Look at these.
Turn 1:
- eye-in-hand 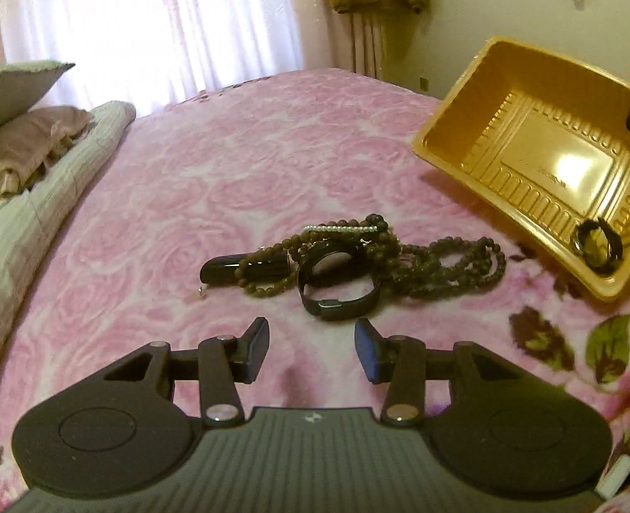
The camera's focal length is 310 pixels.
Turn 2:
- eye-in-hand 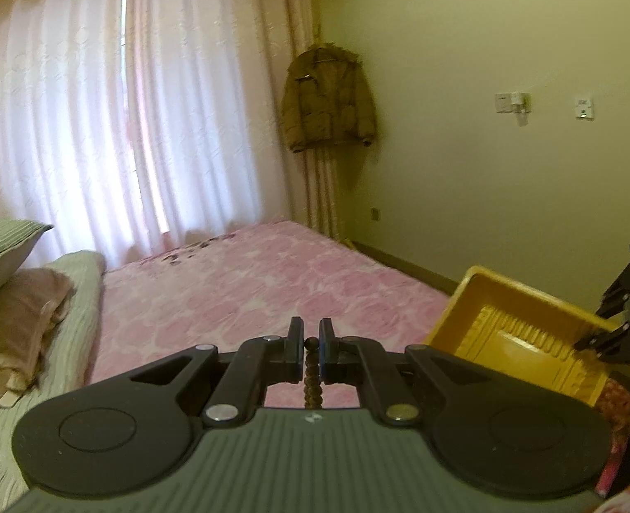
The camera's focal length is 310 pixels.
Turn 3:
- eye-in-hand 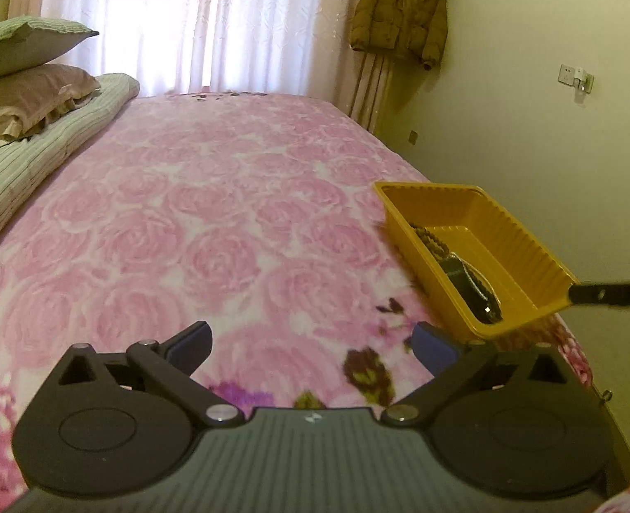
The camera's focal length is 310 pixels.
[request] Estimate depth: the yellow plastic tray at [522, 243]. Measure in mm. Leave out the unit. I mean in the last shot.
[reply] 357
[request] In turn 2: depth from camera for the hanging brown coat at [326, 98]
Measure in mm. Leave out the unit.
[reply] 1733
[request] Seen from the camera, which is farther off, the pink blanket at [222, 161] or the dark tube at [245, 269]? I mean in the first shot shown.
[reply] pink blanket
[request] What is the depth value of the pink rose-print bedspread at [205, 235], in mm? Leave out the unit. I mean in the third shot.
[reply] 367
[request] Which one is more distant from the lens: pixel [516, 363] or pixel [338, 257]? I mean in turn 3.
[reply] pixel [338, 257]
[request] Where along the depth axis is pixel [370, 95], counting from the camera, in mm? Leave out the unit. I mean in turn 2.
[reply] 1761
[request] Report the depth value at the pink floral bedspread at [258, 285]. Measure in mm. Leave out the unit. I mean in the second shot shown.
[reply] 864
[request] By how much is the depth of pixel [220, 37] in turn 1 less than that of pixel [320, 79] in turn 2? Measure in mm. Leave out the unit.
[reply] 360
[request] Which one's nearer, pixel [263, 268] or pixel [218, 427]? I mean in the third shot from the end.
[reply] pixel [218, 427]
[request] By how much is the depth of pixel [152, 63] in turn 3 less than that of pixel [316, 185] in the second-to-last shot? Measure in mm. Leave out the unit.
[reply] 676
